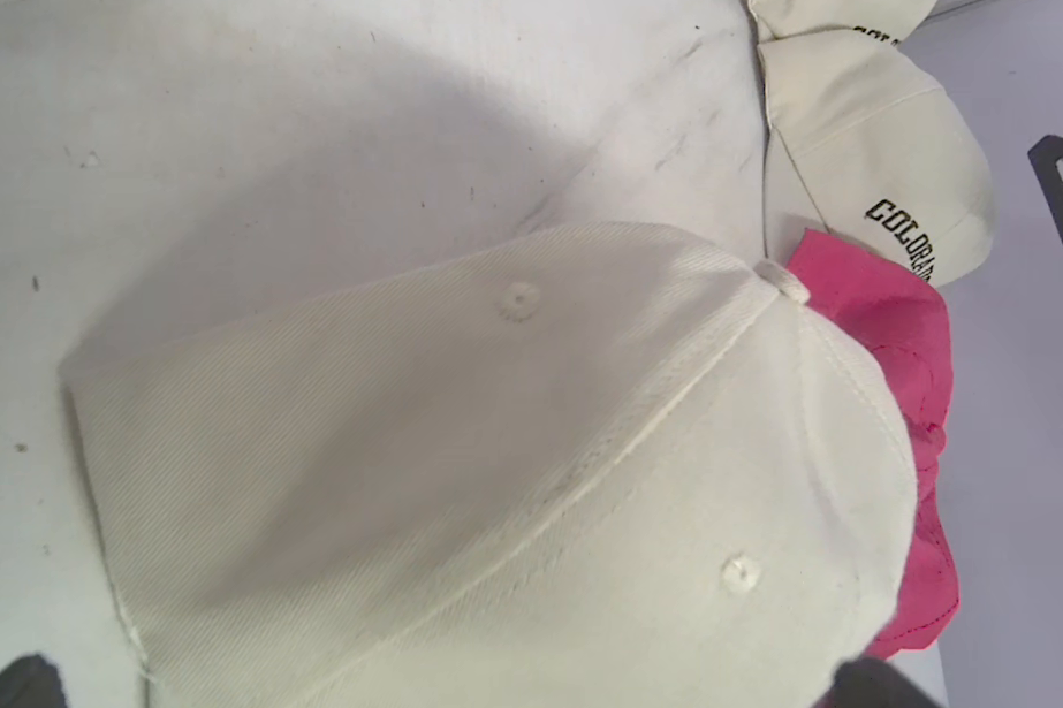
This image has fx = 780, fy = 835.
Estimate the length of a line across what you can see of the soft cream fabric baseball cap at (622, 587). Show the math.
Physical size ~ 17.0 cm
Opposite edges: (145, 666), (908, 541)
Apparent size = sqrt((908 - 145)**2 + (666 - 541)**2) = 773 px
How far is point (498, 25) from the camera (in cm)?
27.6
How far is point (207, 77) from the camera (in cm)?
18.1
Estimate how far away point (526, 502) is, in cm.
13.2
